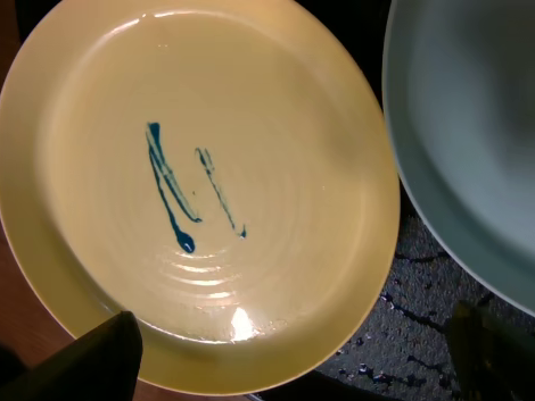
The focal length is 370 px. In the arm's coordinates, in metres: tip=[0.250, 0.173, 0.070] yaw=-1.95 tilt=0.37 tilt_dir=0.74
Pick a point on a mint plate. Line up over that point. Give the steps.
Mint plate: pixel (516, 170)
Going straight down, the gripper lands at: (340, 241)
Error right in the image ≈ 0.063 m
Error up in the image ≈ 0.035 m
Image right, in the arm's axes = (cos(yaw), sin(yaw)) = (cos(-1.95), sin(-1.95)) = (-0.370, -0.929)
Image up, in the arm's axes = (-sin(yaw), cos(yaw)) = (0.929, -0.370)
Move = error right × image right + error up × image up = 0.063 × (-0.370, -0.929) + 0.035 × (0.929, -0.370) = (0.009, -0.071) m
Goal = tip + move = (0.250, 0.173) + (0.009, -0.071) = (0.259, 0.102) m
Length of the move = √(0.009² + (-0.071)²) = 0.072 m
Already lined up (within 0.02 m)? 0.072 ≥ 0.02, so no
